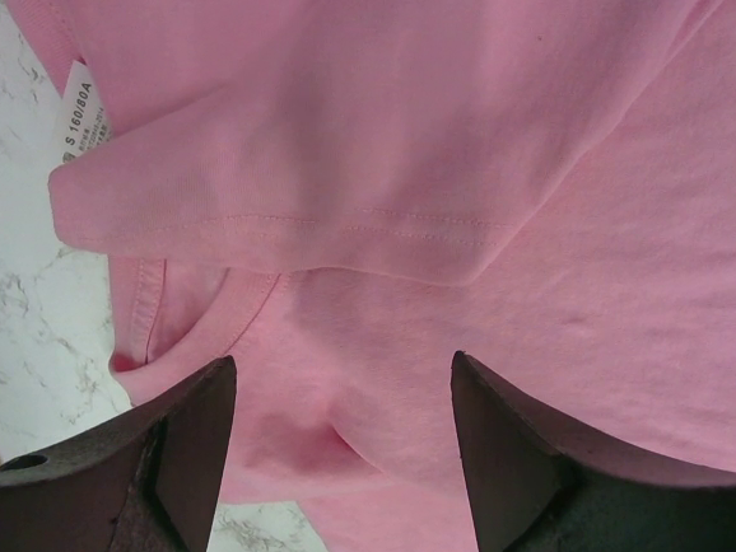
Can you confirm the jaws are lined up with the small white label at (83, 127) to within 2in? no
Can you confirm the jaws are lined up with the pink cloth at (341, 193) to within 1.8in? yes
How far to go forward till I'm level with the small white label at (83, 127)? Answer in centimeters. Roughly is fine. 8cm
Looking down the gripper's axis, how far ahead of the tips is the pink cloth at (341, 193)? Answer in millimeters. 60mm
